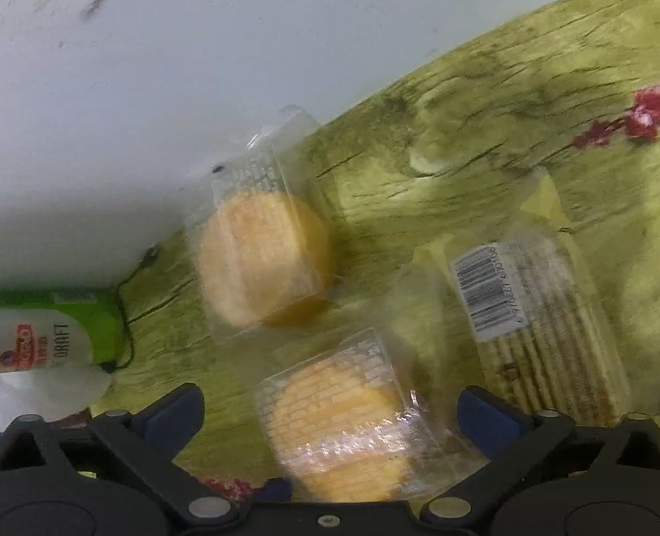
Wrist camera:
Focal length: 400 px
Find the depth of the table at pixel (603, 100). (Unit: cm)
14.4 centimetres

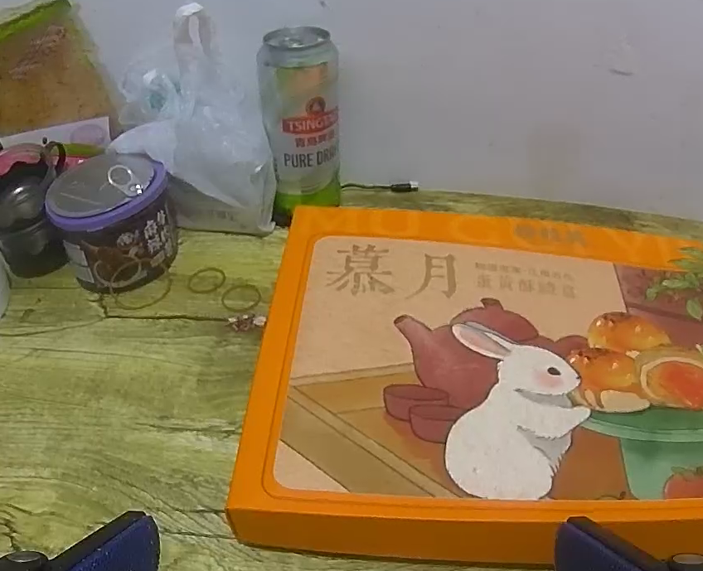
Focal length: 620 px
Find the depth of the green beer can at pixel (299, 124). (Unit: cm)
49.8 centimetres

